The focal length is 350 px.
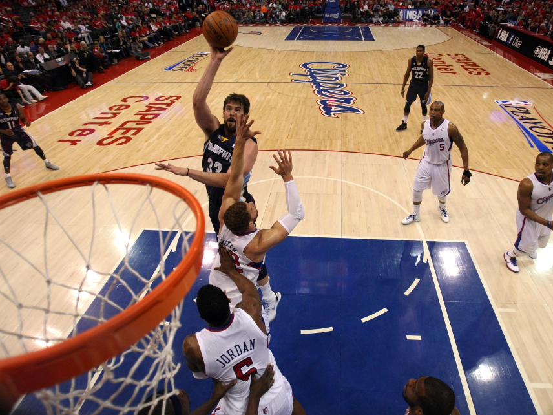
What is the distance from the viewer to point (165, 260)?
4768mm

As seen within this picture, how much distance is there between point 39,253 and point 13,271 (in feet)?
1.24

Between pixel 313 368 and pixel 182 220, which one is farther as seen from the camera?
pixel 182 220

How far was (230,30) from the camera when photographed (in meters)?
3.87

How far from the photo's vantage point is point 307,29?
67.4 feet

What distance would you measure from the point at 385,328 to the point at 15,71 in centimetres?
1386

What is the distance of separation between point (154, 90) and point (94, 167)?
5310 mm

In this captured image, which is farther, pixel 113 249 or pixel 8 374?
pixel 113 249

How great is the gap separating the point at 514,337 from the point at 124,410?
3.72 metres

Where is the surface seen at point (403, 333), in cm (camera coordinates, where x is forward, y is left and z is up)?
(370, -135, -134)

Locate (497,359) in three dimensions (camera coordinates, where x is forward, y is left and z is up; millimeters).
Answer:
(3417, -2184, -1505)

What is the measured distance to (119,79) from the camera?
13.1 m

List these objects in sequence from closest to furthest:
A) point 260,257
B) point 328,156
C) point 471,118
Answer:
point 260,257 < point 328,156 < point 471,118

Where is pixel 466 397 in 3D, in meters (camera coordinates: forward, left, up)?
(3.14, -1.72, -1.72)

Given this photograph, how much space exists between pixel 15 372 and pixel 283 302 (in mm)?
3147

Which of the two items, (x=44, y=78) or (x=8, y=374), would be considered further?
(x=44, y=78)

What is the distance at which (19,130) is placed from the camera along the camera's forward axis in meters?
6.66

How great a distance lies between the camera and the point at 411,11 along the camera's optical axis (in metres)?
22.5

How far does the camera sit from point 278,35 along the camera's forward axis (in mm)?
19399

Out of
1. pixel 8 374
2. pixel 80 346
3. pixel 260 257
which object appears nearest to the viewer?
pixel 8 374

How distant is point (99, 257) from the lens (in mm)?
4896

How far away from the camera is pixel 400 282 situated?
169 inches

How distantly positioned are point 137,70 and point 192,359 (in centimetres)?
1432
